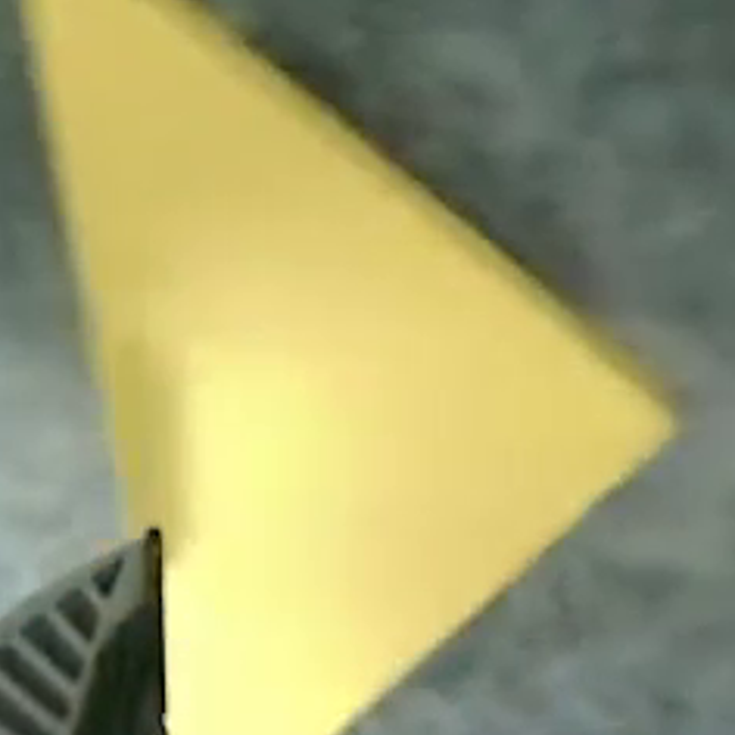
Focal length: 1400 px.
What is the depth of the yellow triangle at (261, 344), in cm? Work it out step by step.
Actual size ≈ 3.8 cm
Edge pixels: (100, 375), (544, 292)
Apparent size = sqrt((544 - 100)^2 + (375 - 292)^2) = 452 px
Distance = focal length * actual size / apparent size = 1400 * 3.8 / 452 = 11.8 cm
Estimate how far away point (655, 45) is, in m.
0.11
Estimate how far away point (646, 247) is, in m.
0.12
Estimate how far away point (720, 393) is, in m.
0.13
